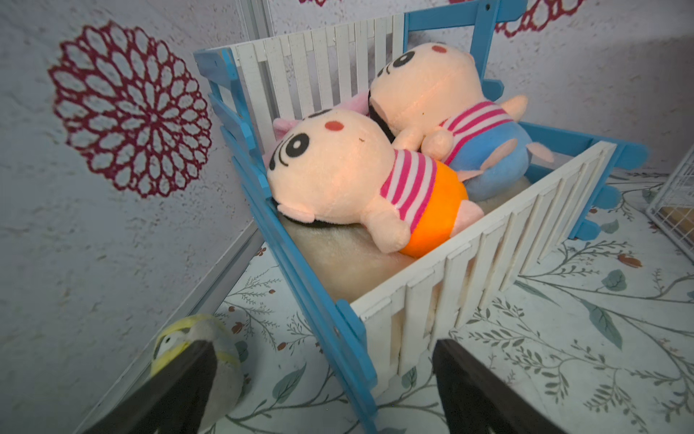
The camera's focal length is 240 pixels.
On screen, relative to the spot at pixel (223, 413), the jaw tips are higher.
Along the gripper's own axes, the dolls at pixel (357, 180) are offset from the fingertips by 0.8 inches right, 1.1 inches up and 4.3 inches forward.
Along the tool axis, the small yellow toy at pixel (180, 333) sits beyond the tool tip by 2.4 inches.
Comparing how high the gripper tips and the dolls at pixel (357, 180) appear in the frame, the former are lower.
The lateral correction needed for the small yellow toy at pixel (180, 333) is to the left.
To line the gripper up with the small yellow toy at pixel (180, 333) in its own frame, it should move 4.4 inches left and 2.7 inches down.
